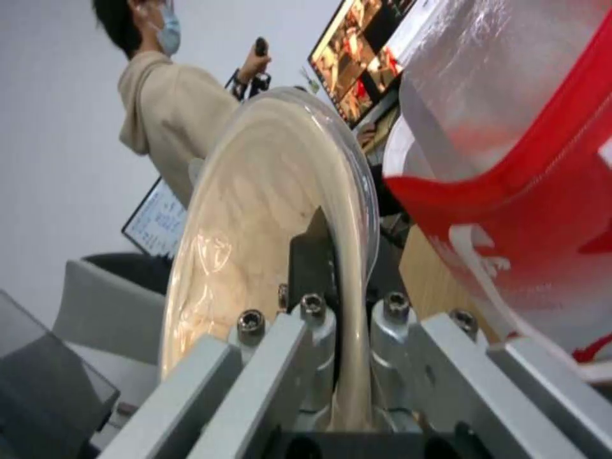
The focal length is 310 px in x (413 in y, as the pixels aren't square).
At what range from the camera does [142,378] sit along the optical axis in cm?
230.2

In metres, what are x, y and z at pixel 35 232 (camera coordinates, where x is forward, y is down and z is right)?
(2.172, 0.020, -1.923)

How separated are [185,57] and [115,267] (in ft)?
6.631

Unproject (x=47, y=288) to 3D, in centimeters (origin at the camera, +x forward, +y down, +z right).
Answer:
(215.5, 31.6, -182.3)

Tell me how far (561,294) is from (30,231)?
9.450ft

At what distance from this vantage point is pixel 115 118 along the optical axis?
2.497 meters

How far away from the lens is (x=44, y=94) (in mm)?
2322

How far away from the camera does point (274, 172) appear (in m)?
0.171

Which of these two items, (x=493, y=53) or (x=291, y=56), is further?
(x=291, y=56)

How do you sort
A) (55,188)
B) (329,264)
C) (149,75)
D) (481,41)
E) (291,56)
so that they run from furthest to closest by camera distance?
(291,56)
(55,188)
(149,75)
(481,41)
(329,264)

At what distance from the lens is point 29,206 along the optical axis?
217.8 cm

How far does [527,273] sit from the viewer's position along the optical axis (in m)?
0.250

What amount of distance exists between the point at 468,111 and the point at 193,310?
44.0 cm

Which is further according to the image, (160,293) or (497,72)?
(160,293)

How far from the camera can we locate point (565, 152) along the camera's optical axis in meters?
0.182

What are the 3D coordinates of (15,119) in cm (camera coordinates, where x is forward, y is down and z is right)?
(222.7, -59.3, -211.0)

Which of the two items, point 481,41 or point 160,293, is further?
point 160,293

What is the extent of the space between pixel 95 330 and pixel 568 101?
173.1 centimetres

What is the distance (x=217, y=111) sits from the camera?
90.9 cm

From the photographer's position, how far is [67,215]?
2.266m

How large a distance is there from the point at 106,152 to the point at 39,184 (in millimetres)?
466

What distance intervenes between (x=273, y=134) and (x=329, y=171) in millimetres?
45

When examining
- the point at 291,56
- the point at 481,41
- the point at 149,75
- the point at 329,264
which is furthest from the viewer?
the point at 291,56
